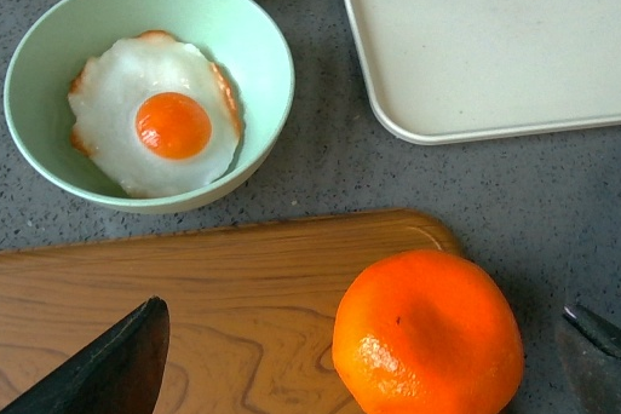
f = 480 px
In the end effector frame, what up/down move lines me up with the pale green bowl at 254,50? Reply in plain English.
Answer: Seen from the wrist camera, the pale green bowl at 254,50 sits off the gripper axis vertically, at 0.017 m up.
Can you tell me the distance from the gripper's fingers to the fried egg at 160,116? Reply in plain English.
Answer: The gap from the gripper tips to the fried egg at 160,116 is around 0.179 m.
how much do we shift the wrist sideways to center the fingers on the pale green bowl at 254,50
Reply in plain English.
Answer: Measured sideways from the fingers, the position of the pale green bowl at 254,50 is 0.040 m left.
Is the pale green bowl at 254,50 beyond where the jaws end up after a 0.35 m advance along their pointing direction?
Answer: No
